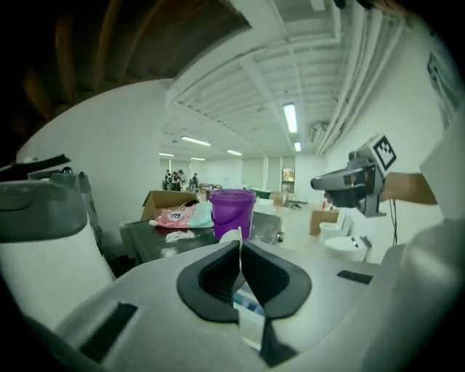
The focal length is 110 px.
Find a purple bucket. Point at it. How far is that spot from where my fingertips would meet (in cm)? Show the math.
Where the fingertips would meet: at (244, 236), depth ≈ 11.0 cm
Purple bucket: at (233, 205), depth ≈ 31.8 cm
Ahead = object depth − fingertip depth = 31.8 − 11.0 = 20.8 cm
Right of the fingertips ≈ -1.7 cm
Down from the fingertips ≈ 0.4 cm
Straight-line distance = √(ahead² + right² + down²) = √(20.8² + (-1.7)² + 0.4²) = 20.9 cm
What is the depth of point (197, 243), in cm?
32.6
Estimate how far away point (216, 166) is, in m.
6.077
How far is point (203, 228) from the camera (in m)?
0.432
